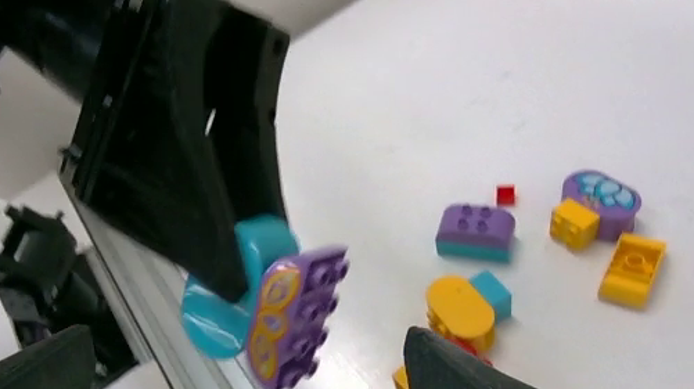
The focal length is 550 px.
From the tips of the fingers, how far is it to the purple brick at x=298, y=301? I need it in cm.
The separation between the fingertips and the purple brick at x=298, y=301 measures 6 centimeters.

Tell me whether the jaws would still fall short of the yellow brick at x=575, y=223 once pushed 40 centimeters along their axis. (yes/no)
no

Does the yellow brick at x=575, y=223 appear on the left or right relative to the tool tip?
To bring the tool in line with the yellow brick at x=575, y=223, nudge it right.

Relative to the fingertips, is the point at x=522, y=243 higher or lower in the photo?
In the photo, the point at x=522, y=243 appears higher than the fingertips.

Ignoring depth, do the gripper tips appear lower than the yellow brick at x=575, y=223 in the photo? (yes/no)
Yes.

